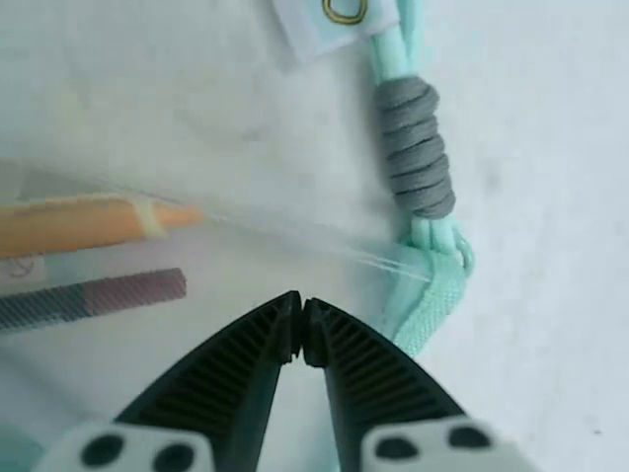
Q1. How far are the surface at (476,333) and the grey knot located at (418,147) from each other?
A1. 3.6 inches

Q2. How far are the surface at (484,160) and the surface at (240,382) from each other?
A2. 4.8 inches

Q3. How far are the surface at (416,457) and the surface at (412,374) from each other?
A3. 1.0 inches

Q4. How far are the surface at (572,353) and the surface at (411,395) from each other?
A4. 5.7 inches

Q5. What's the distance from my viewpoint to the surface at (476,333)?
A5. 7.6 inches

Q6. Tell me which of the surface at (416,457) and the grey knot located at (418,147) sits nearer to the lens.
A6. the surface at (416,457)

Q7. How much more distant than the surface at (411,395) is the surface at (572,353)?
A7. 4.2 inches

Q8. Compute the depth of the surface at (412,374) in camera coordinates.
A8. 3.8 inches

